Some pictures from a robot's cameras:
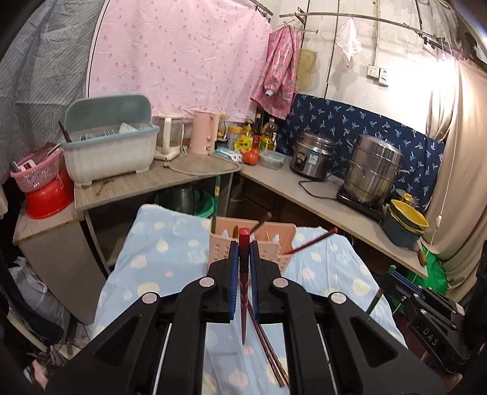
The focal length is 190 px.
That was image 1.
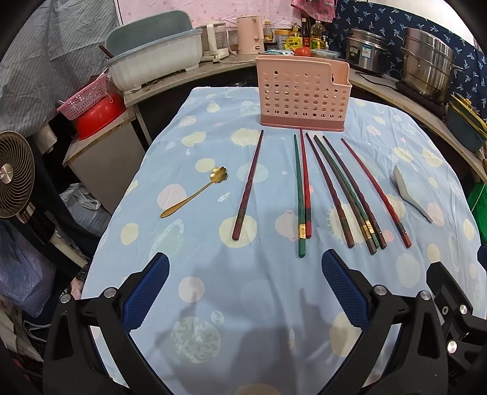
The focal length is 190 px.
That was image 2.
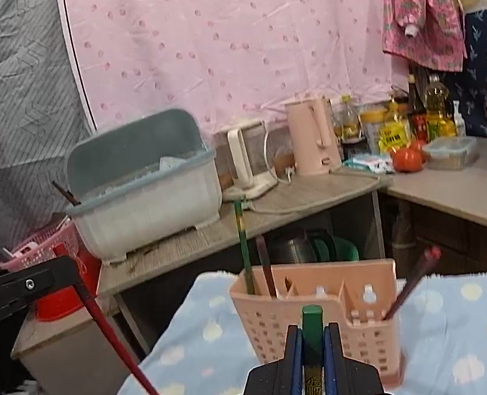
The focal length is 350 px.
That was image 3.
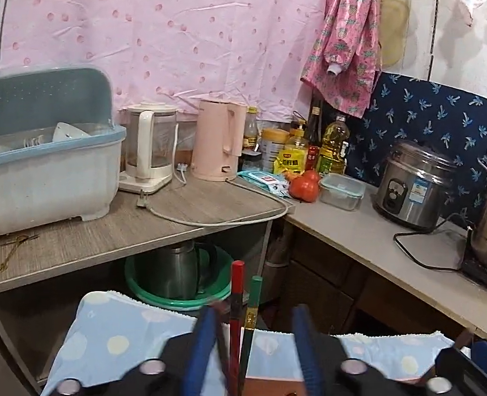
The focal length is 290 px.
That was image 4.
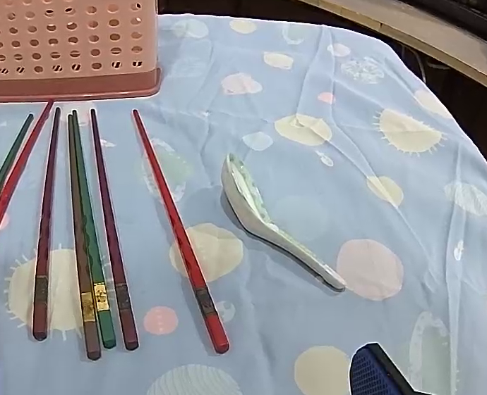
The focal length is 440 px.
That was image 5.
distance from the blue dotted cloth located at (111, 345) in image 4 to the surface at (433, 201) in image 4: 93.5cm
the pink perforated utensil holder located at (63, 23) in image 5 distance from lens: 34.5cm
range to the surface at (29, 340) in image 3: 78.9cm
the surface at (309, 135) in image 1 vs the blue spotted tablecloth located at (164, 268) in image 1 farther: the surface at (309, 135) in image 1
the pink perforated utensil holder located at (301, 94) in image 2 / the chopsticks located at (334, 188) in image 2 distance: 19.1cm
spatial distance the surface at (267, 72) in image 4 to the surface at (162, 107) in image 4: 54.4cm
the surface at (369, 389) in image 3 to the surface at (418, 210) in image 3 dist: 103.8cm
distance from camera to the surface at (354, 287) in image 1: 42.1cm
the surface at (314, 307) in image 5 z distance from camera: 24.9cm
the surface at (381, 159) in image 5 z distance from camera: 36.4cm
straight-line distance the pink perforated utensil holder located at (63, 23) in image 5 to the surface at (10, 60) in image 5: 7.0cm
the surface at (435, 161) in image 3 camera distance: 94.5cm
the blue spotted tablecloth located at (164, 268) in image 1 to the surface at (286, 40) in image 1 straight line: 155.9cm
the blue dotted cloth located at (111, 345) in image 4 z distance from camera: 33.3cm
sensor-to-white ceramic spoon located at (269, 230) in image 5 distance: 28.2cm
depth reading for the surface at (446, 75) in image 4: 93.0cm
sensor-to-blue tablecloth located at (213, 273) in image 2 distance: 18.8cm
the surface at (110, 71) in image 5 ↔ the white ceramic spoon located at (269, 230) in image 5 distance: 22.3cm
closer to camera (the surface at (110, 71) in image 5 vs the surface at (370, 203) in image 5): the surface at (370, 203) in image 5
